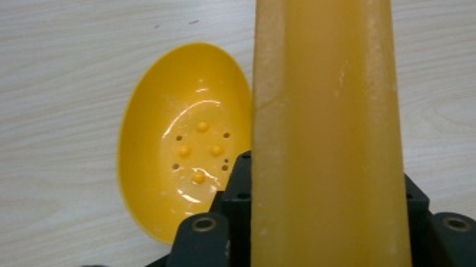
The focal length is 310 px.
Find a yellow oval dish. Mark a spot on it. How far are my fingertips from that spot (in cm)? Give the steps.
Where the fingertips would meet: at (311, 171), depth ~ 11.4 cm
Yellow oval dish: at (187, 121), depth ~ 21.4 cm
Ahead = object depth - fingertip depth = 21.4 - 11.4 = 10.0 cm
Right of the fingertips ~ -7.7 cm
Down from the fingertips ~ -2.8 cm
Distance = sqrt(ahead**2 + right**2 + down**2) = sqrt(10.0**2 + (-7.7)**2 + (-2.8)**2) = 12.9 cm
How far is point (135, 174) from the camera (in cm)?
17.9
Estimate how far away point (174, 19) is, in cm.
28.2
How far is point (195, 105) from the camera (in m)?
0.217
